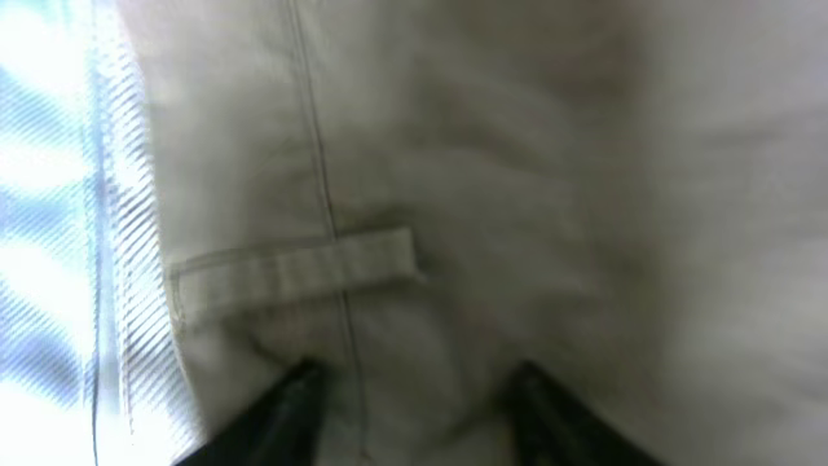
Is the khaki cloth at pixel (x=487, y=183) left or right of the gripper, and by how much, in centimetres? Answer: 1.6 to the right
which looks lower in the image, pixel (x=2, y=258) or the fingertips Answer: the fingertips
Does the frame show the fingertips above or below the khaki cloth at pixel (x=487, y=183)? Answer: below
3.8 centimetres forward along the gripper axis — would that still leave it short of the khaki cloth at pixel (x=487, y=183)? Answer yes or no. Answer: no
